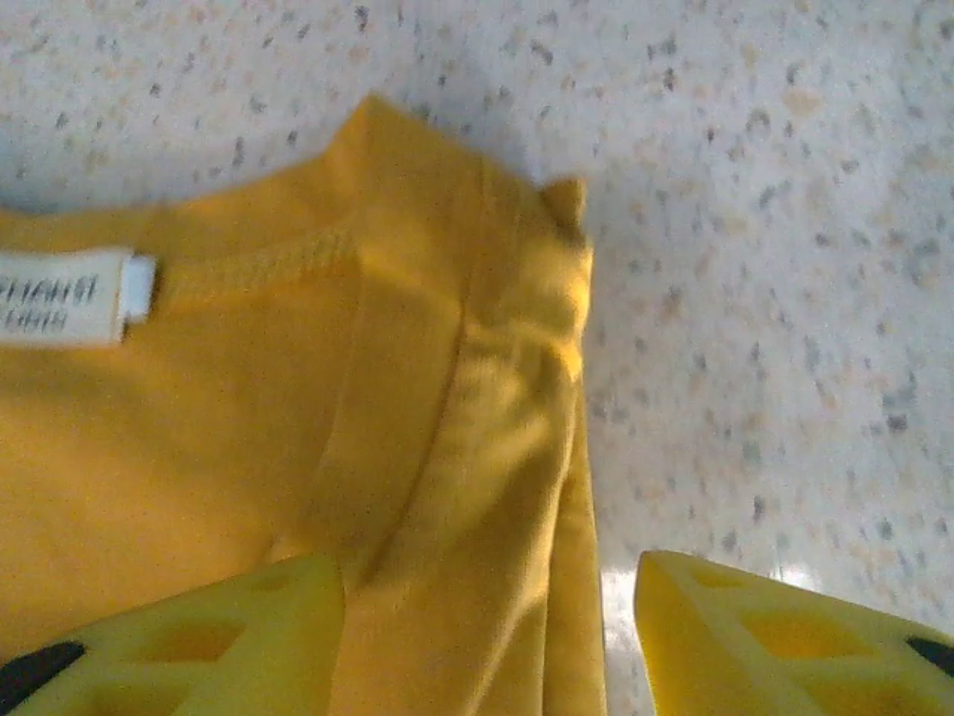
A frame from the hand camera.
Q: If the robot shifts sideways to the camera's right, does it go away from or toward the white sewn-in label located at [61, 299]?
A: away from
Q: When laying out callouts, which side of the white sewn-in label located at [61, 299], left or right, is nearer the gripper?
A: right
